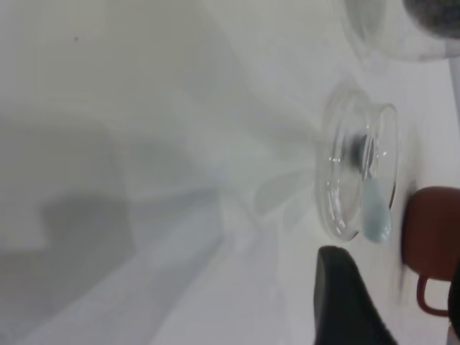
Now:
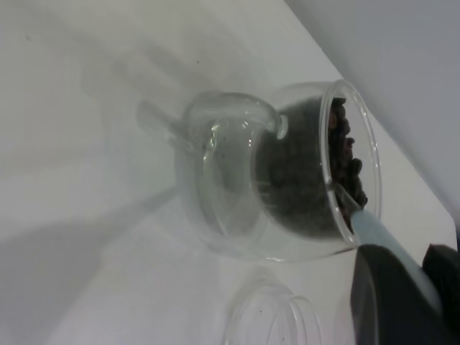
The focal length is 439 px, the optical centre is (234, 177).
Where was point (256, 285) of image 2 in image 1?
[360, 89]
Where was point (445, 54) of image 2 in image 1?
out of view
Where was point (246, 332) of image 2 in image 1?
[348, 124]
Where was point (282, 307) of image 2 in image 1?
[370, 128]
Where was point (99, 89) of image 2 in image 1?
out of view
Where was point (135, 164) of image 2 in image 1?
out of view
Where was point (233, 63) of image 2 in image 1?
out of view
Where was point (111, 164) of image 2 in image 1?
out of view
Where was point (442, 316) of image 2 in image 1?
on the gripper
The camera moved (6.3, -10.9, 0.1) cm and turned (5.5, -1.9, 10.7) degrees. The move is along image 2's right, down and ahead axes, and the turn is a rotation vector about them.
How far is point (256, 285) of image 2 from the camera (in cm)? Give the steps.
Match in image 1: (360, 89)
Lens distortion: small
Without the rotation = (360, 89) rotated by (-5.5, 1.9, -10.7) degrees = (359, 108)
Shift in y = 108 - 285 = -177 px
Pixels from centre = 108 - 177 = -69 px
Depth = (focal length * move down - pixels from centre * move ahead) / shift = (439 * (-10.9) - (-69) * 0.1) / (-177) = (-4785.1 - (-6.9)) / (-177) = -4778.2 / (-177) = 27.0 cm
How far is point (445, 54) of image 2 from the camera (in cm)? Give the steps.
Match in image 1: out of view, so can't triangulate
Depth by eye ≈ 46.1 cm
